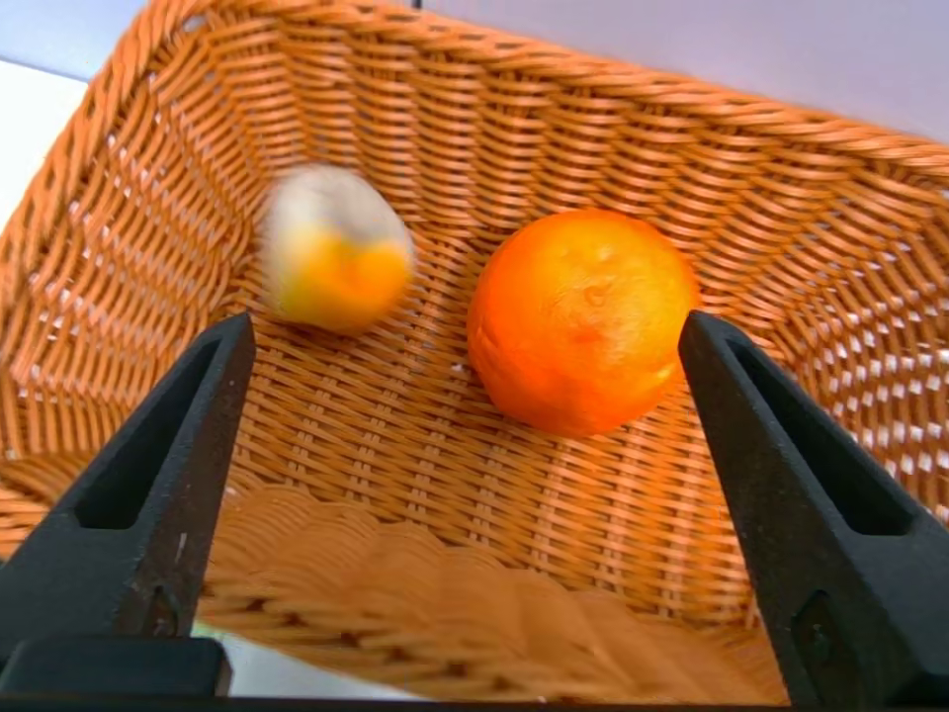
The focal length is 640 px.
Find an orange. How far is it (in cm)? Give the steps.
Location: (586, 293)
Endpoints: (553, 432), (606, 212)
Size in the image = √((606 − 553)² + (432 − 212)²) = 226 px
True size ≈ 7.0 cm
Depth = focal length × true size ÷ size in the image = 640 × 7.0 ÷ 226 = 19.8 cm
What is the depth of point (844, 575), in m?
0.07
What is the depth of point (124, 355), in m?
0.22
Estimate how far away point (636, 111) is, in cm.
21.2
